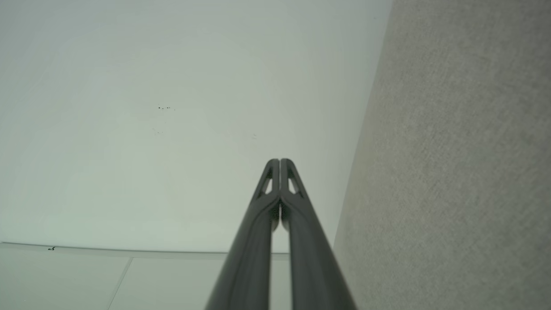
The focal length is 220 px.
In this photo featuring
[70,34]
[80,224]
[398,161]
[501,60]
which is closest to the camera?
[501,60]

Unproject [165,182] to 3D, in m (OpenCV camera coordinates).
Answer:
(-0.384, 0.097, 0.764)

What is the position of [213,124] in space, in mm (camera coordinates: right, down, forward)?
(-179, -90, 633)

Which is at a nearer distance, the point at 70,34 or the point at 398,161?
the point at 398,161

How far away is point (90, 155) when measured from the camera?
0.707 metres

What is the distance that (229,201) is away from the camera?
0.808 m

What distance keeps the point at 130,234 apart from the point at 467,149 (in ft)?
3.757

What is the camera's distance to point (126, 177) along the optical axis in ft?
2.482

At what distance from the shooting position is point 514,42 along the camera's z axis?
121 millimetres

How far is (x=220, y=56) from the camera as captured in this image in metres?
0.529

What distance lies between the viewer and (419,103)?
0.214m

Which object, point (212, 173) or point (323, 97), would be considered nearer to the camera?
point (323, 97)

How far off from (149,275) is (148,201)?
0.923 feet

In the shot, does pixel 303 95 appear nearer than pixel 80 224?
Yes

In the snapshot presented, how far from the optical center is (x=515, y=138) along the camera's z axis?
0.123 m

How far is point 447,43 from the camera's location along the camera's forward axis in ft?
0.577

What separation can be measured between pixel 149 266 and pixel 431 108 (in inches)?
40.97

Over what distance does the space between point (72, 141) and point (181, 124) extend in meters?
0.377

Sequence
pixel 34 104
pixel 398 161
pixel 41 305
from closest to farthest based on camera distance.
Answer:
pixel 398 161 → pixel 34 104 → pixel 41 305

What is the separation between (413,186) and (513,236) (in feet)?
0.335

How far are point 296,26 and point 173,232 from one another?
88.7cm

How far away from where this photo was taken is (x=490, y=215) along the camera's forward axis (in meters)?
0.140

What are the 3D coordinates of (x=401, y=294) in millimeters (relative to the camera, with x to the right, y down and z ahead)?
(146, 161, 246)
